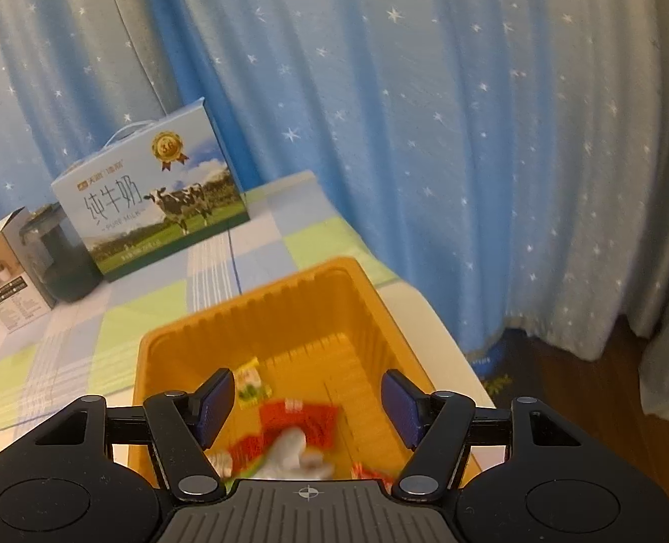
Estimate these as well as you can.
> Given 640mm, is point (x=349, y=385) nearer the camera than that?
Yes.
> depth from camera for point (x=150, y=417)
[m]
Around 0.076m.
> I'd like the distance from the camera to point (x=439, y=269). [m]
Around 0.899m.
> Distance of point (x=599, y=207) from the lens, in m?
Around 0.742m.
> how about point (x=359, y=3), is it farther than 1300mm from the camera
No.
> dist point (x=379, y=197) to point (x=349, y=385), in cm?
Around 54.9cm.
